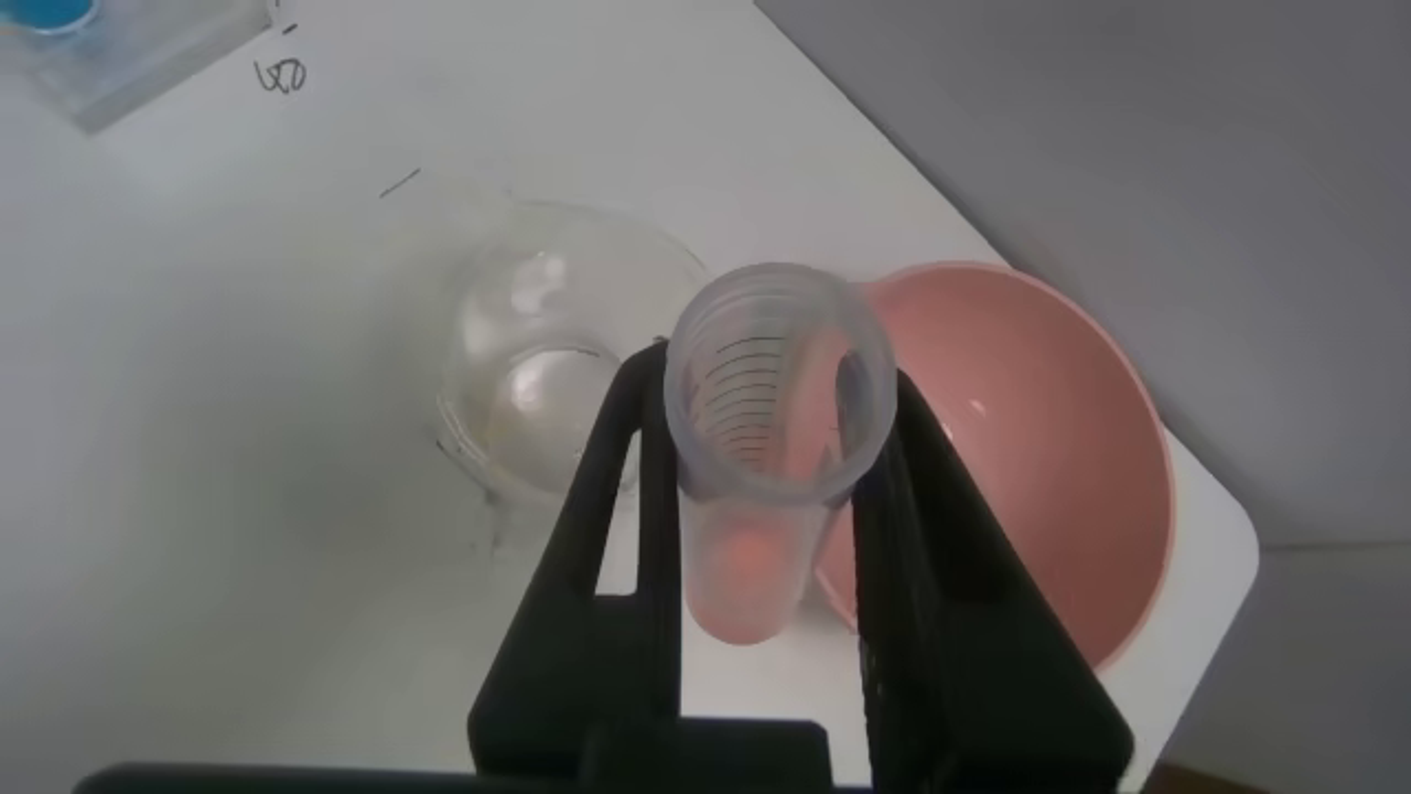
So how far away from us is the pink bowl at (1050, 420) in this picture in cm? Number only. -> 29.0
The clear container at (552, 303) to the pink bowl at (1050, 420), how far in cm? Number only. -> 20.8
